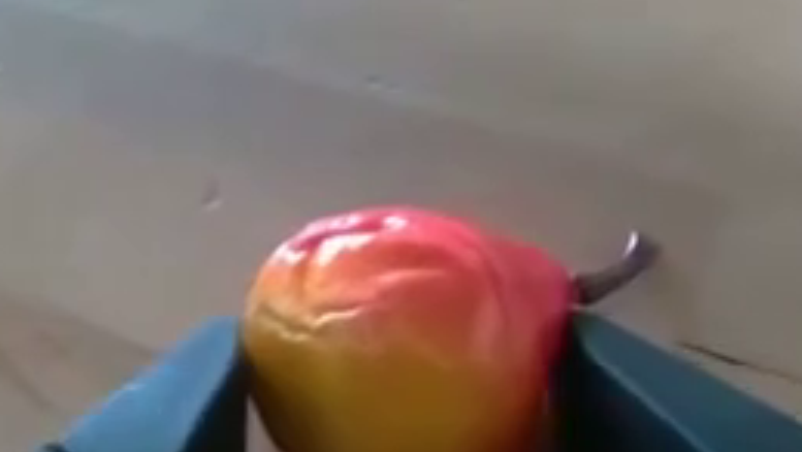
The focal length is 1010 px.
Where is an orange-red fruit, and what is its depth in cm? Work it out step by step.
Position in the image: (407, 308)
Opposite edges: (243, 330), (542, 399)
Apparent span = sqrt((542 - 243)^2 + (399 - 330)^2) = 307 px
Actual span: about 2.9 cm
Distance from the camera = focal length * actual span / apparent span = 1010 * 2.9 / 307 = 9.5 cm
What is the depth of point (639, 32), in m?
0.14
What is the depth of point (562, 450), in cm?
10.3
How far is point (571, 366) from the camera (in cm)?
10.1
